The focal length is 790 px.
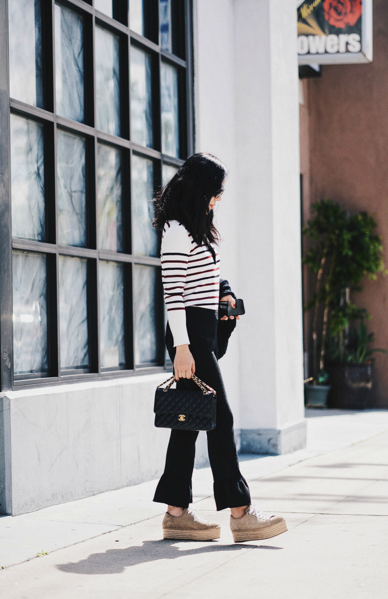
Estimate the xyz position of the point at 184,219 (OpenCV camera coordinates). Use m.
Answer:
(-0.04, -0.39, 3.83)

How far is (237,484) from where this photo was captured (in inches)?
149

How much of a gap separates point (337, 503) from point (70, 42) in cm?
342

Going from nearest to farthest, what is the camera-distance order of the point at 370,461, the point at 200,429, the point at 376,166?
the point at 200,429
the point at 370,461
the point at 376,166

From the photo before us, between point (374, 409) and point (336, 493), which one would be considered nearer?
point (336, 493)

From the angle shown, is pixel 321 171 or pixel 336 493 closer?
pixel 336 493

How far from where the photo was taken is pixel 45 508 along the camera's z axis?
4629mm

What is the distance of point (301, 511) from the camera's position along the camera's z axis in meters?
4.59

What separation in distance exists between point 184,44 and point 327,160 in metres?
5.64

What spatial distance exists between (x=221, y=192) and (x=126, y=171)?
2.01 meters

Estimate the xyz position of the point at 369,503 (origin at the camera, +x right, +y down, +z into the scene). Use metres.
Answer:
(1.06, 1.23, 4.77)

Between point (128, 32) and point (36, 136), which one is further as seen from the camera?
point (128, 32)

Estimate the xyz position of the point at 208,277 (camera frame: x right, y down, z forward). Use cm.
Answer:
(7, -10, 382)

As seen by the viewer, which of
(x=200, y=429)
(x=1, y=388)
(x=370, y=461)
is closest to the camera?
(x=200, y=429)

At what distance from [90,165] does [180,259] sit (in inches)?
74.1

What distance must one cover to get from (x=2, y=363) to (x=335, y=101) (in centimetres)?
869

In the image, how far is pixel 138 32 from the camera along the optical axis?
6.07m

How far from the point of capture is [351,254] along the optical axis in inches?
441

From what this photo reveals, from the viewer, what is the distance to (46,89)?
4.93 meters

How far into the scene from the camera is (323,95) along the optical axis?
11852 mm

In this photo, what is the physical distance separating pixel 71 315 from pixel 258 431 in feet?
8.30

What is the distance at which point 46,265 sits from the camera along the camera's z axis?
4914 millimetres

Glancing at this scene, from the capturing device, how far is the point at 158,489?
3.89 meters
